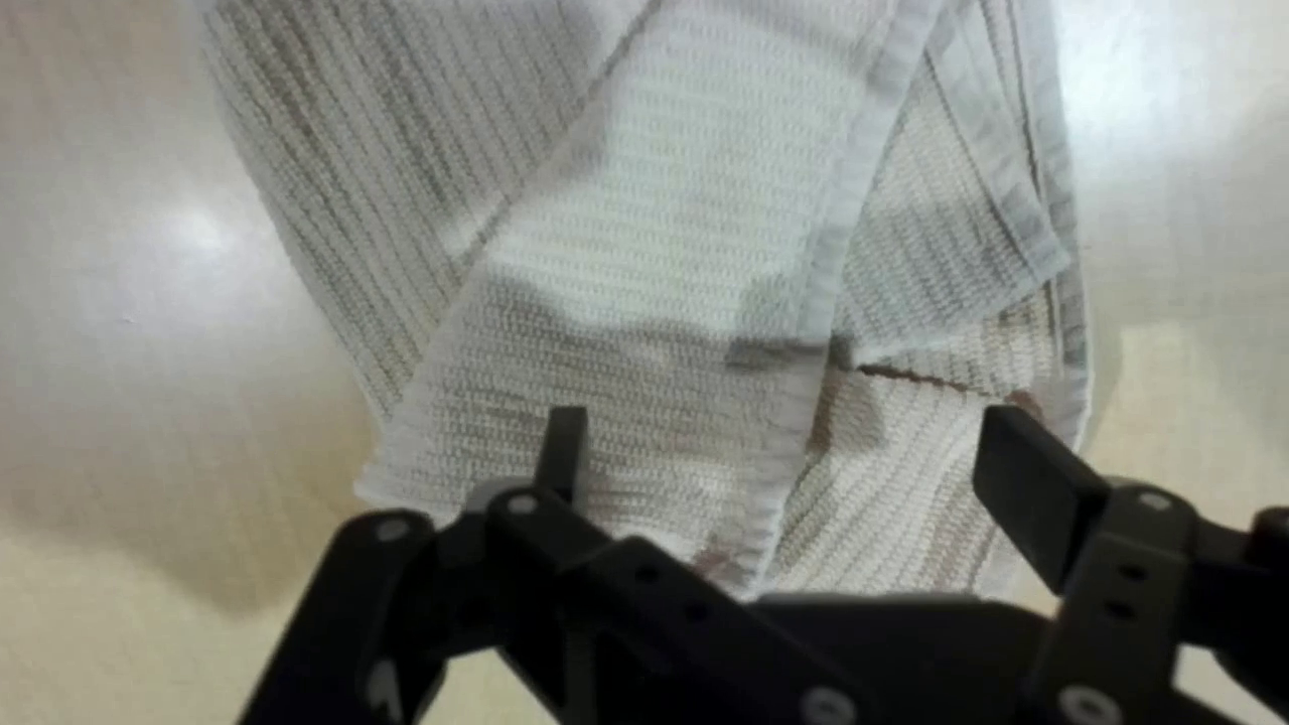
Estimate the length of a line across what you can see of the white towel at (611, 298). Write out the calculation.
Actual span ~ 23.6 cm
Opposite edges: (313, 298), (1083, 298)
Apparent span = 1083 - 313 = 770 px
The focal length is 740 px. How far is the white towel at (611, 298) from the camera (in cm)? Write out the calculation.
Distance = focal length * actual span / apparent span = 740 * 23.6 / 770 = 22.7 cm
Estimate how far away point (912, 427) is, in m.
0.24
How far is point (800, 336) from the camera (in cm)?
22.8
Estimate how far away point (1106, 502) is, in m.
0.12
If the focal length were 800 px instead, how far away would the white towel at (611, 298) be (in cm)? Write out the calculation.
Distance = focal length * actual span / apparent span = 800 * 23.6 / 770 = 24.5 cm
